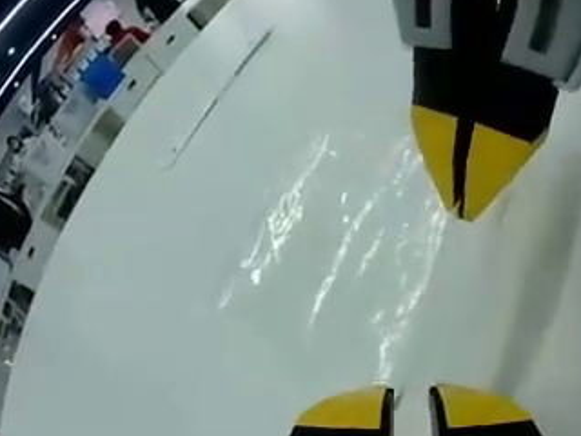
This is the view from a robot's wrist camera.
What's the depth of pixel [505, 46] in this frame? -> 9.9 cm, roughly.
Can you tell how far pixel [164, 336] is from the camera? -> Estimated at 34.4 cm.
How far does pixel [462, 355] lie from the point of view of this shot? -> It's about 16.3 cm away.
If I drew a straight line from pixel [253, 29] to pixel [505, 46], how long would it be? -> Looks like 71.8 cm.
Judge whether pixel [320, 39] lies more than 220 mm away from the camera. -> yes
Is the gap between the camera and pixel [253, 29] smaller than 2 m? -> yes
